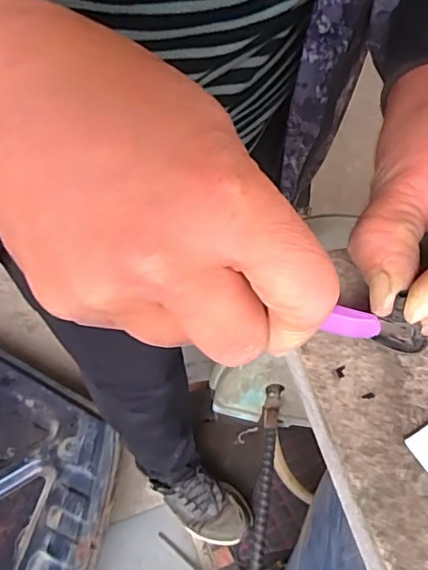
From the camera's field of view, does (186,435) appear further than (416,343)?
Yes

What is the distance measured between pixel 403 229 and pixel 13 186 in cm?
13.2

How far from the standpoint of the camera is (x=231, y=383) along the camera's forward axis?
3.361ft

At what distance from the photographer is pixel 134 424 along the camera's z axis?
81.2 cm

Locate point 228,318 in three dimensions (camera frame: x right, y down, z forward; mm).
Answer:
(5, 11, 178)

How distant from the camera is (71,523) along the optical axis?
1.008m

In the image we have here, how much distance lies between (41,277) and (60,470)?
1006 millimetres

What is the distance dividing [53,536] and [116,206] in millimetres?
1000

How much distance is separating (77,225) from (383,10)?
214 mm

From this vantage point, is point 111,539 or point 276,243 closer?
point 276,243

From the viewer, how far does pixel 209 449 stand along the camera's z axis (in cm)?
114.1

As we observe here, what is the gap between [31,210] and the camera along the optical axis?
0.565ft

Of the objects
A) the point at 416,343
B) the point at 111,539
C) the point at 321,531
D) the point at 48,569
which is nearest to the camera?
the point at 416,343

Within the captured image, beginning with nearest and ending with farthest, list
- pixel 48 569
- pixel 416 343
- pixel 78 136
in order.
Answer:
pixel 78 136
pixel 416 343
pixel 48 569

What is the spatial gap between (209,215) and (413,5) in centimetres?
18.7

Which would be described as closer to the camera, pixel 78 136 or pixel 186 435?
pixel 78 136

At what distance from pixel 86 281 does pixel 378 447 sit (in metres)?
0.114

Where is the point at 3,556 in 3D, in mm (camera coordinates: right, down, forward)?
(-382, 499, 1012)

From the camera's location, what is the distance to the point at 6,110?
0.556 feet

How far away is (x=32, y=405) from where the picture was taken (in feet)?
3.946

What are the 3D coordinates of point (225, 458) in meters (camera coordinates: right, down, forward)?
(0.026, 0.377, 1.145)

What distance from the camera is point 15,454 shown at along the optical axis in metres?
1.147

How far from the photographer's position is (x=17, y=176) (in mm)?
171
